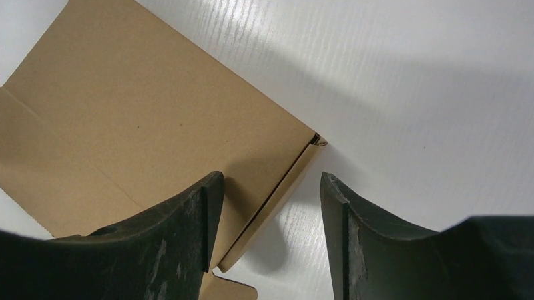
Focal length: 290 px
**Question:** if the hand moves 8 cm straight ahead, does it still fall short of the box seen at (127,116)
**Answer:** No

**Question:** The box sits on which side of the fingers, left or right?
**Answer:** Left

